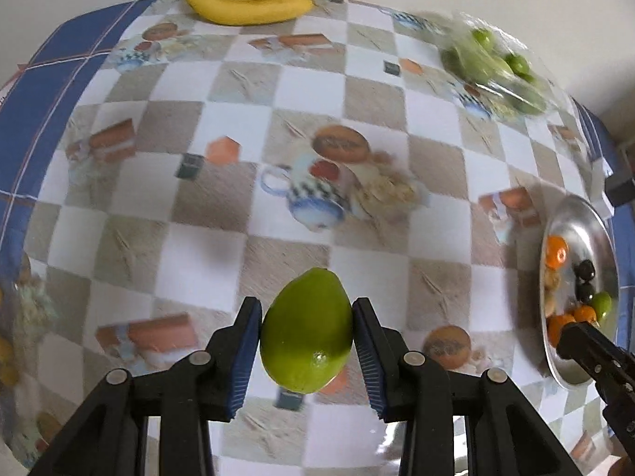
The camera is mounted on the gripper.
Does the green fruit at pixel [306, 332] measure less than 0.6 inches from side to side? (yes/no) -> no
